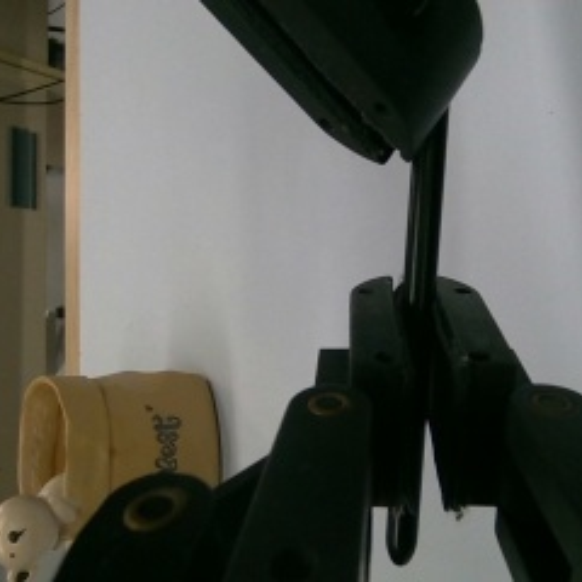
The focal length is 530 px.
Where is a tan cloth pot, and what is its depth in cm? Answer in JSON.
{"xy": [120, 428], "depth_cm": 24.3}
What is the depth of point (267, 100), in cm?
26.3
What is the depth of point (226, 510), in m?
0.06
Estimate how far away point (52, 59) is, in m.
1.49
